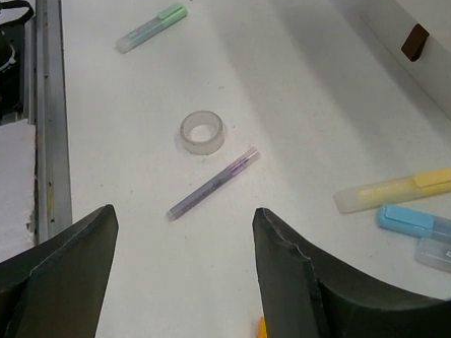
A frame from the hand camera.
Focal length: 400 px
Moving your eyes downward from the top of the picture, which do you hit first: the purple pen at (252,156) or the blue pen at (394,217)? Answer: the purple pen
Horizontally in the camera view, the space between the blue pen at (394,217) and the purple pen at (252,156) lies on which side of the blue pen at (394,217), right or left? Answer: left
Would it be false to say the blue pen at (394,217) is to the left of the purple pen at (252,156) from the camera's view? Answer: yes
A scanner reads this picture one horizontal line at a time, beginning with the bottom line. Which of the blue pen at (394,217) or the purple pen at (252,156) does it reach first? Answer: the blue pen
